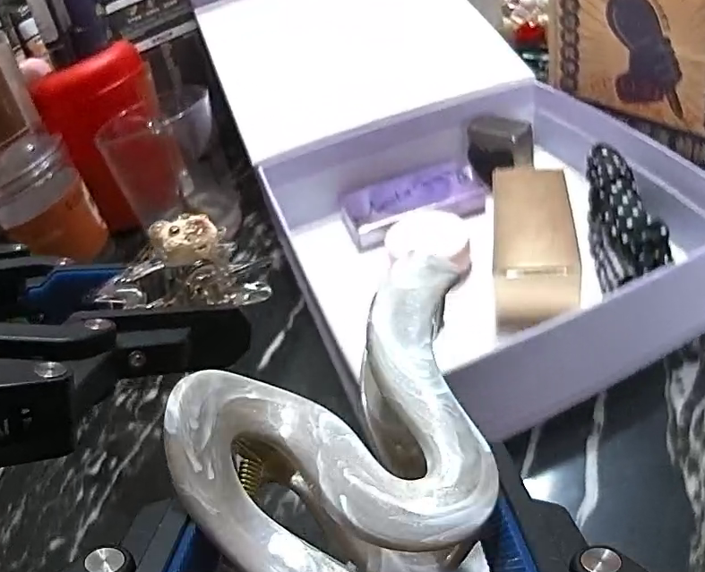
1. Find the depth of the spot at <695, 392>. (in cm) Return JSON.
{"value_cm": 22}
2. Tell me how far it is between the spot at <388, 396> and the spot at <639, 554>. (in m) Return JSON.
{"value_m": 0.15}
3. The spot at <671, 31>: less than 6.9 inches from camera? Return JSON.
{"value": false}
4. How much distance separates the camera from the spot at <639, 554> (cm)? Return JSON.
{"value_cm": 18}
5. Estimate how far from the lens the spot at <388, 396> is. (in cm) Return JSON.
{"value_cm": 11}
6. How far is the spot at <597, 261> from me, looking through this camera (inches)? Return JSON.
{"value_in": 11}
